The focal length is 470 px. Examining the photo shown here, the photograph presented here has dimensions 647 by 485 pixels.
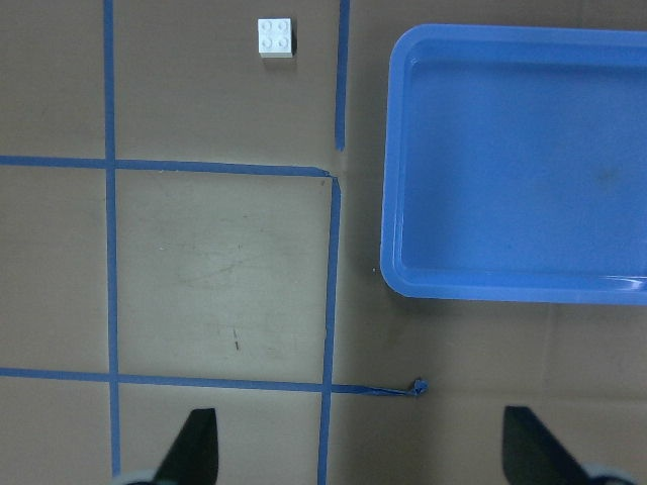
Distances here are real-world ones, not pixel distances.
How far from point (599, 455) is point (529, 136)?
37.2cm

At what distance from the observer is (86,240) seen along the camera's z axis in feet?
1.69

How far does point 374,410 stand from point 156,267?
0.29m

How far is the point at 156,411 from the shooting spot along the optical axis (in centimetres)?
54.2

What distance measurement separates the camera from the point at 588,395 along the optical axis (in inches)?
20.73

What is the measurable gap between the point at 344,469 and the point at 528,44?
49.5 cm

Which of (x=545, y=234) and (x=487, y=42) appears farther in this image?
(x=545, y=234)

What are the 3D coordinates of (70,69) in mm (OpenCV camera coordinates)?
(-269, -184, 492)

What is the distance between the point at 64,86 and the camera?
1.621ft

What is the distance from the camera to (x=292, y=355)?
0.53 m

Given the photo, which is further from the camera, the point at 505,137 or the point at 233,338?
the point at 233,338

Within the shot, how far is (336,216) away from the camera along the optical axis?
506 mm

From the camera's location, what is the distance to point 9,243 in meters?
0.52

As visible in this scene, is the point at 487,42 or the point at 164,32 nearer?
the point at 487,42

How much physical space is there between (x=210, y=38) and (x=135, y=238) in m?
0.23

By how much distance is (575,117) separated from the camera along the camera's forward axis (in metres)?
0.48

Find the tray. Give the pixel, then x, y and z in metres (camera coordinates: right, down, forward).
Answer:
(515, 161), at (0.198, -0.087, 0.491)

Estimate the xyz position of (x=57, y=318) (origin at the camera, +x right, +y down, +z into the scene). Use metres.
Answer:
(-0.304, 0.084, 0.529)
